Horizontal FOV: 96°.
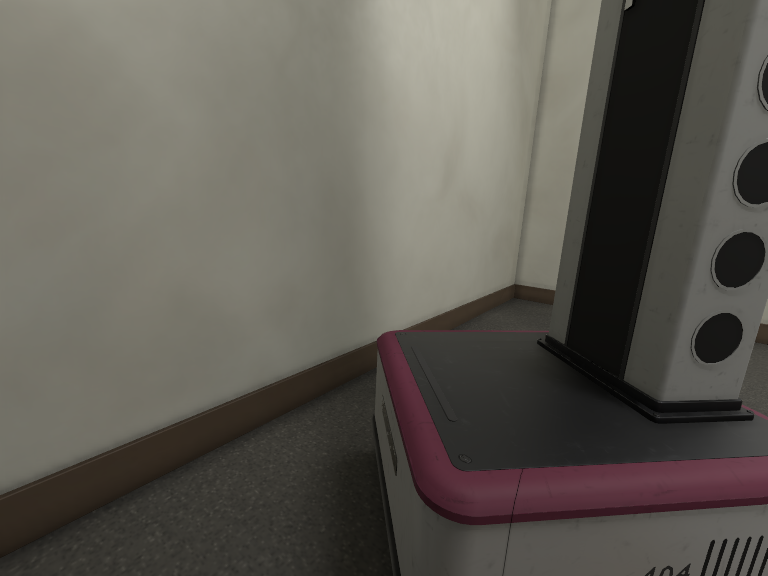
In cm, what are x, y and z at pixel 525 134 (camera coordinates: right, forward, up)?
(69.2, 168.1, 75.1)

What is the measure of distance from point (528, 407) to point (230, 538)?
43.1 centimetres

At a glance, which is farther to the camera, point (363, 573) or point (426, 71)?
point (426, 71)

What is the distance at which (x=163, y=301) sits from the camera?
0.530 meters

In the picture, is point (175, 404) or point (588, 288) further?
point (175, 404)

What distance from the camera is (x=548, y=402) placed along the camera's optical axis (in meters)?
0.385

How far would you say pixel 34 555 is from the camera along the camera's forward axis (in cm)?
43.1

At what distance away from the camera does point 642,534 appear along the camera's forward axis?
27.6cm

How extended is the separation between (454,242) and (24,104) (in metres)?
1.112

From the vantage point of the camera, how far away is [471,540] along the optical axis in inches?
10.09

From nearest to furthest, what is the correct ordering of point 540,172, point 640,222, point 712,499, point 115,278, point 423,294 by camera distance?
point 712,499
point 640,222
point 115,278
point 423,294
point 540,172

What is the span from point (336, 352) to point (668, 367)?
0.661 meters

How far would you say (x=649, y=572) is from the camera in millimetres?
287

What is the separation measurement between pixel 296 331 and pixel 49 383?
1.283 ft

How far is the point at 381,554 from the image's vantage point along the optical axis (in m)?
0.453

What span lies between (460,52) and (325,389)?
1092 mm

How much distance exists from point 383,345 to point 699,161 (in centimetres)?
42.6

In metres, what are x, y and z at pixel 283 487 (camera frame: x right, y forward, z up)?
(-0.162, 0.554, -0.322)

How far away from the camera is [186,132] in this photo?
1.693ft

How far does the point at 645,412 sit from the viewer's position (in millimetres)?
364

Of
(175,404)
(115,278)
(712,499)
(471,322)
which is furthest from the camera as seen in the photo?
(471,322)

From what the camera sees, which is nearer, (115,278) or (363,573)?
(363,573)

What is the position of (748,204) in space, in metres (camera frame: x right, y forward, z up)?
(0.341, 0.322, 0.078)
